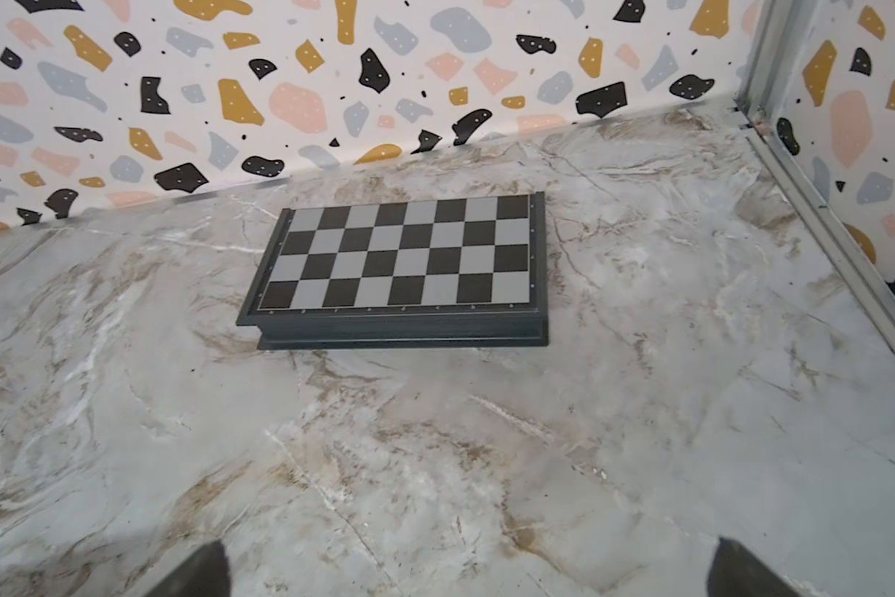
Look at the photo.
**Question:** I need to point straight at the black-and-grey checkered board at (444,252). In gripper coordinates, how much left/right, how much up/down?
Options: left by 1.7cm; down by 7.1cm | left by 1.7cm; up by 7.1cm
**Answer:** left by 1.7cm; down by 7.1cm

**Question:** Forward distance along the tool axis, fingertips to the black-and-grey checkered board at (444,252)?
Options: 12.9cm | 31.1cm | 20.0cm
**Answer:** 31.1cm

